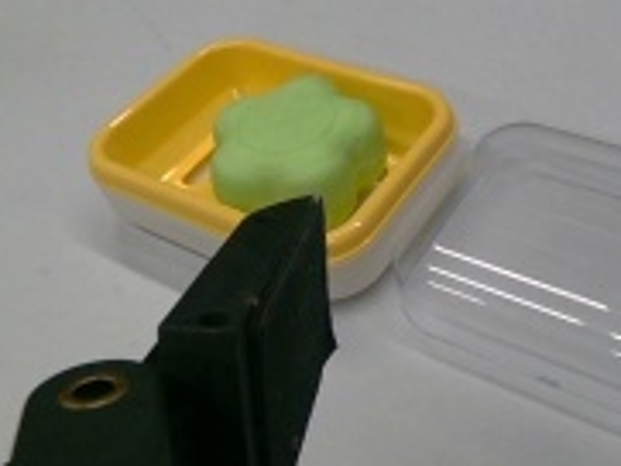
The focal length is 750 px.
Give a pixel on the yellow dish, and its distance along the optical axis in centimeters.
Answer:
(142, 152), 32.4 centimeters

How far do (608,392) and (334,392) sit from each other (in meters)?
0.089

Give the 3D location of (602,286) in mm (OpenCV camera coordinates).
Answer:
(102, 19, 248)

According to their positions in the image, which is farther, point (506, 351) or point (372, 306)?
point (372, 306)

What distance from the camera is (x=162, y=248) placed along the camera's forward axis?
0.315 meters

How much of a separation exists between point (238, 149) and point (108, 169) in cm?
5.5

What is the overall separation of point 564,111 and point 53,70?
0.884ft

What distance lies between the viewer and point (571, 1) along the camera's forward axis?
36.8 centimetres

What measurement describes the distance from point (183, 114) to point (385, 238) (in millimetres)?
124

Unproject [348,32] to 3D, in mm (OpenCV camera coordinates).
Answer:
(21, -105, 393)

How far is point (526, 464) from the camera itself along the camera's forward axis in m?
0.215

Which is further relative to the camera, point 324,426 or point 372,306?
point 372,306

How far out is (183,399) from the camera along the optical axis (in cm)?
7.7

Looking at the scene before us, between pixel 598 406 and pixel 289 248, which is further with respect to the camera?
pixel 598 406

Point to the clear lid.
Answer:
(598, 268)

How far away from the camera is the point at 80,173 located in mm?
360

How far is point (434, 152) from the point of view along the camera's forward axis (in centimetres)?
26.9

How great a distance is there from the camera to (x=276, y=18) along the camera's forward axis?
1.364ft

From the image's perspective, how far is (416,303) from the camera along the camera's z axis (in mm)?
264
